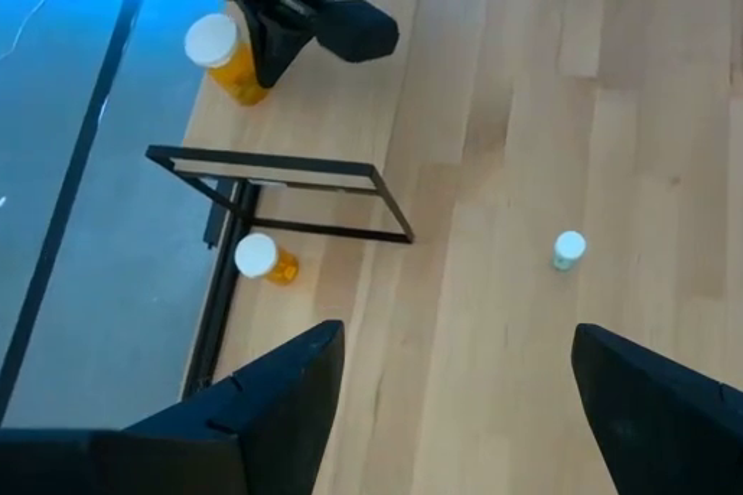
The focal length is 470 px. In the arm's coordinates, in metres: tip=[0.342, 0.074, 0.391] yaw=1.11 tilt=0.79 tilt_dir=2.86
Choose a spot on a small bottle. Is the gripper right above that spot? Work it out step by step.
Small bottle: pixel (217, 49)
Going straight down, the gripper lands at: (502, 442)
Offset right in the image ≈ -0.200 m
Offset up in the image ≈ 0.286 m
Image right, in the arm's axes = (cos(yaw), sin(yaw)) = (cos(1.11), sin(1.11)) = (0.445, 0.896)
Image up, in the arm's axes = (-sin(yaw), cos(yaw)) = (-0.896, 0.445)
Move = offset right × image right + offset up × image up = -0.200 × (0.445, 0.896) + 0.286 × (-0.896, 0.445) = (-0.345, -0.052) m
Goal = tip + move = (0.342, 0.074) + (-0.345, -0.052) = (-0.003, 0.022) m
Length of the move = √((-0.345)² + (-0.052)²) = 0.349 m
Lined up (within 0.02 m)? 0.349 ≥ 0.02, so no
